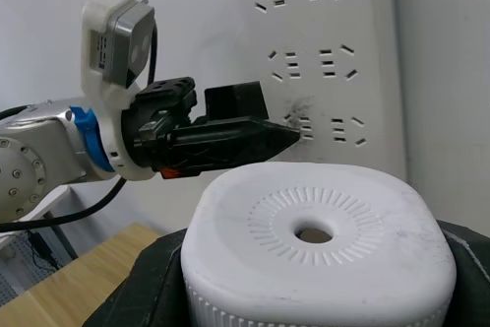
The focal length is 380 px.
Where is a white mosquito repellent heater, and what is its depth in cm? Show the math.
Pixel: (318, 266)
Endpoints: (189, 296), (450, 296)
Apparent size = 450 - 189 = 261 px
Real size ≈ 4.8 cm
Distance from the camera = focal length · real size / apparent size = 380 · 4.8 / 261 = 7.0 cm
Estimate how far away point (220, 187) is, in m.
0.10
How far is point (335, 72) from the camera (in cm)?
24.0
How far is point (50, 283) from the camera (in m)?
0.69
